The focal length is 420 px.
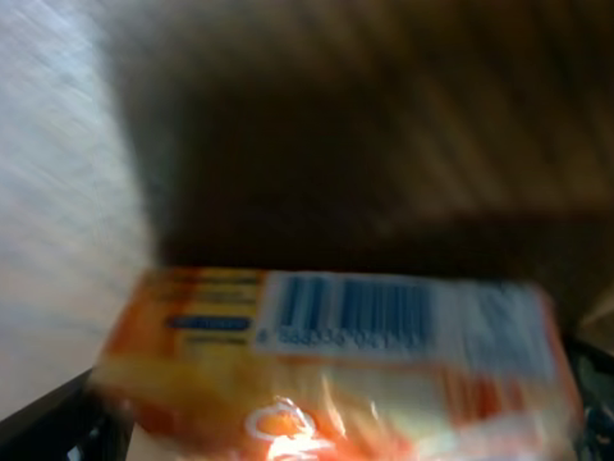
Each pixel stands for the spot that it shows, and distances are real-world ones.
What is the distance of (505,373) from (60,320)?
108 millimetres

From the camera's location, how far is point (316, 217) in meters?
0.070

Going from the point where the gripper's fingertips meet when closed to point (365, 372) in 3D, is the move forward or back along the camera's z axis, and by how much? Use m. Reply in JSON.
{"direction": "back", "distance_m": 0.028}

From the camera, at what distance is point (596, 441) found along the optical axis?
0.079 meters

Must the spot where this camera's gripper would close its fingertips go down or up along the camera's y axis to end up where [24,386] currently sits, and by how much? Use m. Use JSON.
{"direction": "down", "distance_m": 0.023}

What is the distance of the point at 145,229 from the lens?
79 millimetres

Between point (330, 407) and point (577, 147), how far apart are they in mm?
52

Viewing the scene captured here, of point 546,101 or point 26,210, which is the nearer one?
point 546,101

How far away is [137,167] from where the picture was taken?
0.219 feet

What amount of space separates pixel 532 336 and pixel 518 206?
25 mm

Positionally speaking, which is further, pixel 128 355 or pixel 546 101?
pixel 128 355

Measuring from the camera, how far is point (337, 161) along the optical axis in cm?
6.1

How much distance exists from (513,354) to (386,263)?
27mm

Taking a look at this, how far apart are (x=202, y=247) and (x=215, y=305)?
1.2 cm

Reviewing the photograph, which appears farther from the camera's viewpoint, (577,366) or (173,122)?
(577,366)

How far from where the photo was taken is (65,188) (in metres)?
0.073

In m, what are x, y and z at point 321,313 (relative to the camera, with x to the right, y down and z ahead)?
(0.003, 0.015, 0.073)

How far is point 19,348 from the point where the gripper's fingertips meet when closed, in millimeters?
101

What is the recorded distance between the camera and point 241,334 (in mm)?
72

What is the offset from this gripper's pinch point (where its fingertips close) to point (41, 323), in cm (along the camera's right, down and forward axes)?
(-7.7, -0.9, 2.1)

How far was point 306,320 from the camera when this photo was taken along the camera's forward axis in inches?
2.86

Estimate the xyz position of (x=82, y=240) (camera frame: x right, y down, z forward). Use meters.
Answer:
(-0.044, 0.002, 0.084)

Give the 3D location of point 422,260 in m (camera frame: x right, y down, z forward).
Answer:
(0.021, 0.005, 0.075)

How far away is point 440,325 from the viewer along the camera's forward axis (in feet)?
0.234

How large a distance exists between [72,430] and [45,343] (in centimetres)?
6.1
